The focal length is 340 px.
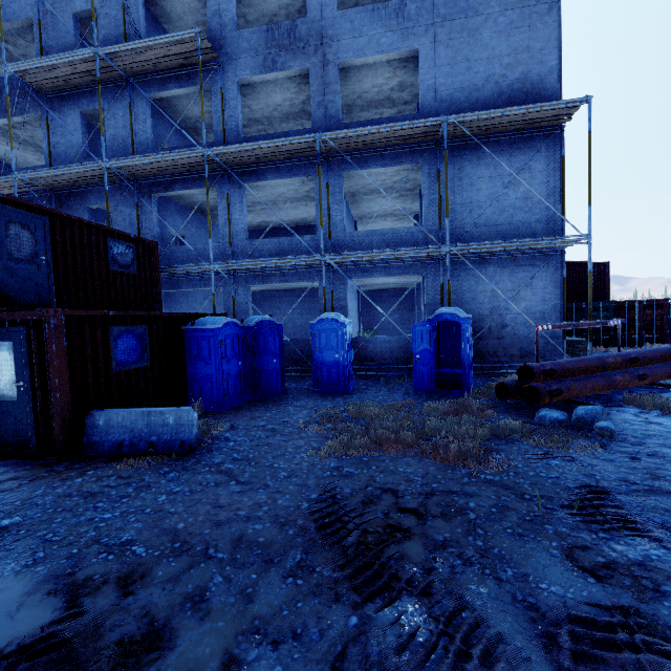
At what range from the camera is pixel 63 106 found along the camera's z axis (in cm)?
1440

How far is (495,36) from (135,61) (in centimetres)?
1314

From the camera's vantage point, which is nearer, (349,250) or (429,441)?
(429,441)

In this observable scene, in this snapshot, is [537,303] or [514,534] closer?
[514,534]

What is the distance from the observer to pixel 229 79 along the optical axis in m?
13.1

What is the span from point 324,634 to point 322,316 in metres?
8.18

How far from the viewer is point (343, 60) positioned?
1239cm

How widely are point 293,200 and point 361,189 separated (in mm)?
3494

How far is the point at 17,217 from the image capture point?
740cm

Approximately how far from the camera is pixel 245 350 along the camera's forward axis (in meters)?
9.86

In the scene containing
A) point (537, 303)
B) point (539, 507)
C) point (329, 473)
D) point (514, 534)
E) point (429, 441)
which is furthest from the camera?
point (537, 303)

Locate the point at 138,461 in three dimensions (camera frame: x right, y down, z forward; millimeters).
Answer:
(-3218, 2068, 5492)

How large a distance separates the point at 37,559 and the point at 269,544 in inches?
89.8

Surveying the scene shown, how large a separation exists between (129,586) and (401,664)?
7.85ft

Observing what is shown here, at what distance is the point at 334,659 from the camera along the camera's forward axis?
2.31 meters

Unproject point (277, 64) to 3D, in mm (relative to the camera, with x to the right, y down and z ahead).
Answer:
(-2219, -10337, 12797)

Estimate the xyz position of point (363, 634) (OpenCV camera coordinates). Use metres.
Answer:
(0.20, 2.16, 2.42)

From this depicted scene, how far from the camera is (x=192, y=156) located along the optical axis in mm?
12195

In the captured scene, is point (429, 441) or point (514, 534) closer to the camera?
point (514, 534)

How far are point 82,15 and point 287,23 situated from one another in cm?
927

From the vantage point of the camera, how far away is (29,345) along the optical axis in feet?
19.1

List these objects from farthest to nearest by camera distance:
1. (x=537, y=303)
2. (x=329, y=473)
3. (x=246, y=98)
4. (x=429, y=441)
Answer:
(x=246, y=98) → (x=537, y=303) → (x=429, y=441) → (x=329, y=473)

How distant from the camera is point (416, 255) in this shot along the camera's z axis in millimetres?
10664
